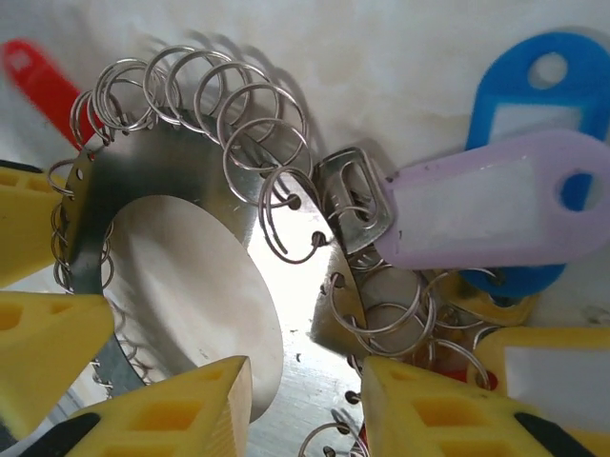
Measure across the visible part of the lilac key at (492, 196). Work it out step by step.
Actual size ≈ 2.4 cm
Edges: (490, 144), (495, 266)
Apparent size = √((495 - 490)² + (266 - 144)²) = 122 px
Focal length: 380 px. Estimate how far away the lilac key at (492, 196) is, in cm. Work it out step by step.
Depth = focal length × actual size / apparent size = 380 × 2.4 / 122 = 7.5 cm
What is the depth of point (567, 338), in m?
0.07
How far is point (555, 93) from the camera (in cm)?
6.6
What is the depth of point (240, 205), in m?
0.11
